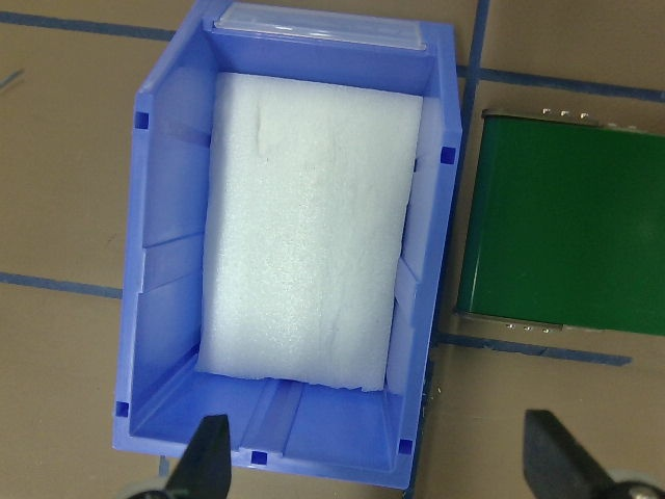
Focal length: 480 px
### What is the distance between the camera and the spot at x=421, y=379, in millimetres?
About 323 mm.

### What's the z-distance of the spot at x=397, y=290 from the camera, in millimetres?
Looks like 406 mm.

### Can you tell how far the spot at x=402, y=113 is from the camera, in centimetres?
That's 40 cm.

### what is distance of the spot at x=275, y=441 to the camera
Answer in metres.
The camera is 0.35 m from the spot at x=275, y=441.

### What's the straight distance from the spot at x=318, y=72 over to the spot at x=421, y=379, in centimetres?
I get 25 cm.

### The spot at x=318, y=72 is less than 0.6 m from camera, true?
Yes.

